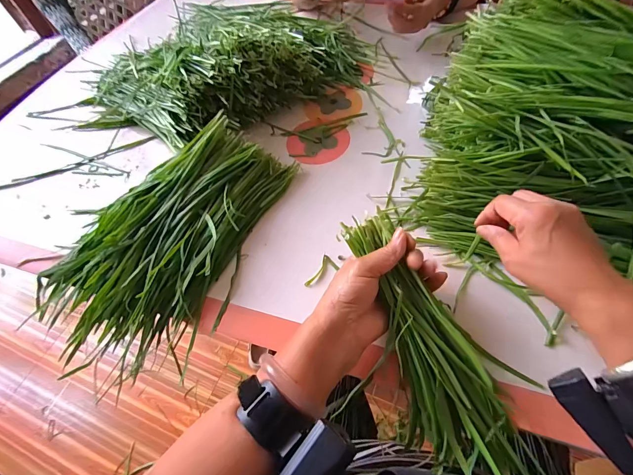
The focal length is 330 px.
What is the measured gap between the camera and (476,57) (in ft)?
1.55

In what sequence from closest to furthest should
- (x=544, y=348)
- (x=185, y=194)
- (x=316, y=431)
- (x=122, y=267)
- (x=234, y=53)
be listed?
(x=316, y=431)
(x=544, y=348)
(x=122, y=267)
(x=185, y=194)
(x=234, y=53)

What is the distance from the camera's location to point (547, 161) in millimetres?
368

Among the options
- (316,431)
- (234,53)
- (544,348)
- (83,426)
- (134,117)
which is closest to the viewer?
(316,431)

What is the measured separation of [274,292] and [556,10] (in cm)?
54.0

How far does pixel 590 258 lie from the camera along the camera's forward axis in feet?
0.85

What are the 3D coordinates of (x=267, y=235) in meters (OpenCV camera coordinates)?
(-0.063, -0.003, 0.425)

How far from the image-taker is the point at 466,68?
47.7cm

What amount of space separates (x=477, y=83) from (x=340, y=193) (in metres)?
0.25

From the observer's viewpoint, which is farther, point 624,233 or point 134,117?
point 134,117

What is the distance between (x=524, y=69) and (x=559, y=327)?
0.34 m

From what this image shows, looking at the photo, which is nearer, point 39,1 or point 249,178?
point 249,178

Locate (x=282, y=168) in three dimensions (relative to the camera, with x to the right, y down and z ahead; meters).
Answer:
(-0.048, -0.096, 0.466)

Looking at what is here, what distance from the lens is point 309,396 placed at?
0.28 meters

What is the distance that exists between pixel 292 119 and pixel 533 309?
427mm

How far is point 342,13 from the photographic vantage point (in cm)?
74.7

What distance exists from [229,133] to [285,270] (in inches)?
8.26

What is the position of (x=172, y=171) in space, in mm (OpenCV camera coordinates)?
(-187, -85, 434)

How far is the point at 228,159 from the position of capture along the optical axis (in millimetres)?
448

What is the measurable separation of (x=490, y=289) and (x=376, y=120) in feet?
1.01

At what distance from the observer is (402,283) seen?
32.2 cm

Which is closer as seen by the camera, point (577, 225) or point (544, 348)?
point (577, 225)

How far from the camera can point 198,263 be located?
0.38 meters
